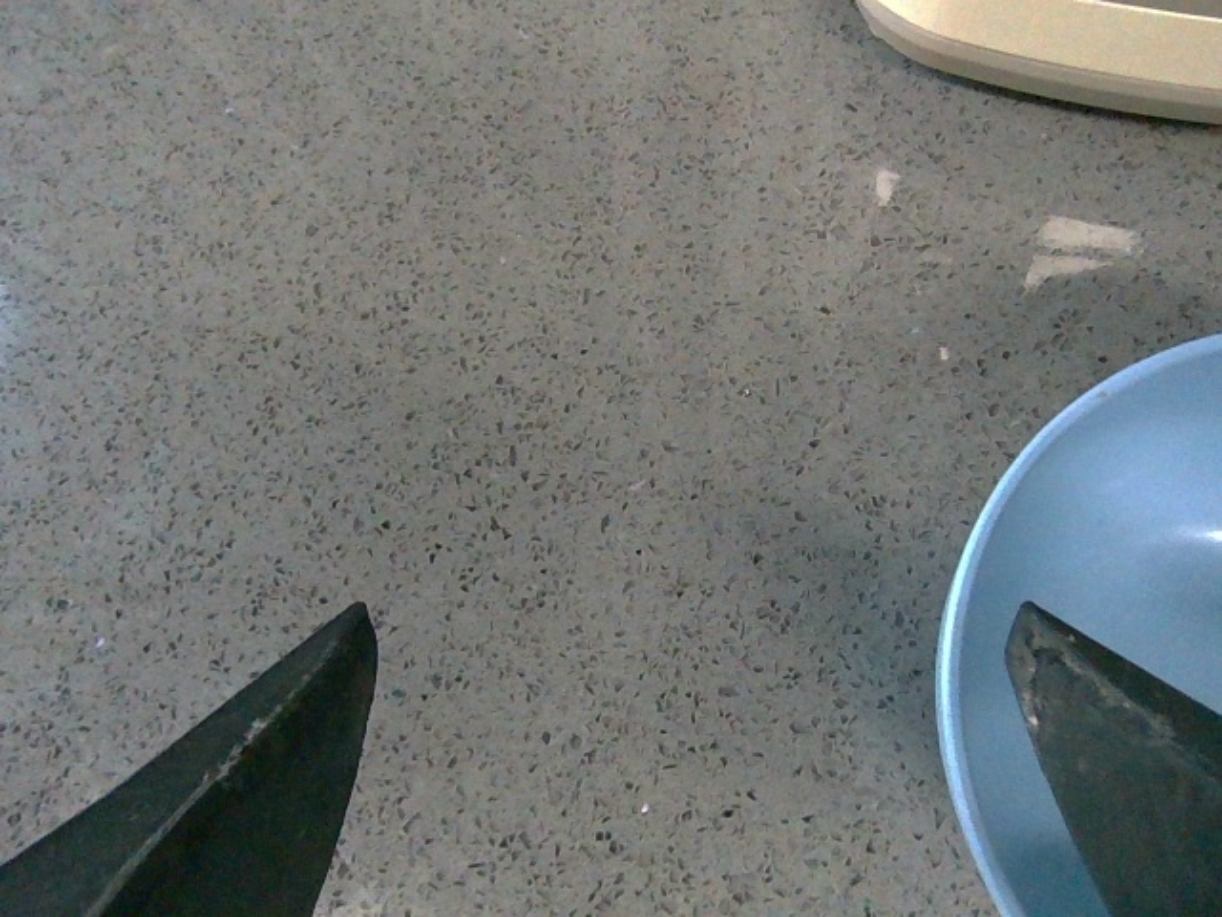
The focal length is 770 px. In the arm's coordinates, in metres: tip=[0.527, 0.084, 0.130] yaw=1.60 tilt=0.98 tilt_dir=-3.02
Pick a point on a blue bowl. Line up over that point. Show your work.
Blue bowl: at (1096, 530)
Where the gripper would land: (687, 719)
Gap right in the picture ≈ 0.090 m
Gap up in the picture ≈ 0.035 m
Picture right, in the arm's axes = (cos(yaw), sin(yaw)) = (cos(1.60), sin(1.60)) = (-0.029, 1.000)
Picture up, in the arm's axes = (-sin(yaw), cos(yaw)) = (-1.000, -0.029)
Move = gap right · picture right + gap up · picture up = 0.090 · (-0.029, 1.000) + 0.035 · (-1.000, -0.029) = (-0.038, 0.089) m
Goal = tip + move = (0.527, 0.084) + (-0.038, 0.089) = (0.489, 0.173) m
Distance to move = √((-0.038)² + 0.089²) = 0.097 m
Lined up before the move (within 0.02 m)? 0.097 ≥ 0.02, so no
